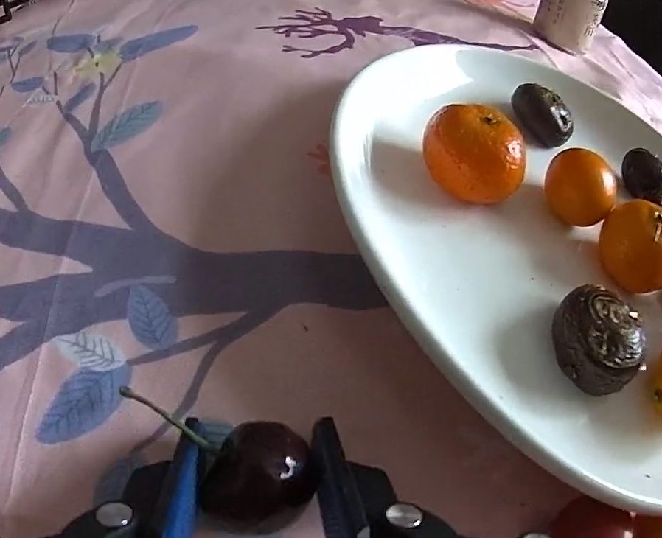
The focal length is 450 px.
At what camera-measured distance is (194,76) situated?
234mm

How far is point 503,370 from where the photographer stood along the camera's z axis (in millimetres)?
140

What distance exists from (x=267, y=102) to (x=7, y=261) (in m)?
0.145

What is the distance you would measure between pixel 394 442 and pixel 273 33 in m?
0.267

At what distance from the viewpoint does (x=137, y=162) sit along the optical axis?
0.188m

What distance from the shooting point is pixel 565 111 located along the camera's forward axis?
0.735 ft

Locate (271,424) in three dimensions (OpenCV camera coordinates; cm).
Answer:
(-1.5, 4.0, 11.0)

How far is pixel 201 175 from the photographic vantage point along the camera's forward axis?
18.5cm

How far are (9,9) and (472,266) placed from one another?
415 mm

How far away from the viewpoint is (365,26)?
0.309 m

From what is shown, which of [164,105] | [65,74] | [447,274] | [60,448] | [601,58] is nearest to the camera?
[60,448]

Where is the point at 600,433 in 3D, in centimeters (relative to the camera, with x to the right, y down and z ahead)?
(9.7, 5.4, 13.2)

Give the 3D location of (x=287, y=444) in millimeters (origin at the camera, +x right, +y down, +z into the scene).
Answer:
(-10, 43, 105)

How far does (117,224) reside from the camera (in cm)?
16.5

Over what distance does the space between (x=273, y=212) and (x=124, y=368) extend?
8.2 centimetres

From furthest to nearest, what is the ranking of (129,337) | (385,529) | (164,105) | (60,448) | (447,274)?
(164,105)
(447,274)
(129,337)
(60,448)
(385,529)

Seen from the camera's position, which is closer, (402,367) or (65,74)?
(402,367)

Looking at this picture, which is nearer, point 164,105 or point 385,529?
point 385,529

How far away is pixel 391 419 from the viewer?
13.4cm

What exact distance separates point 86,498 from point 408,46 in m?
0.318

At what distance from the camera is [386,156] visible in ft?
0.615

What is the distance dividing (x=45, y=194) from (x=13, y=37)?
236mm

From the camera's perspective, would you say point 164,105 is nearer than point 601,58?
Yes
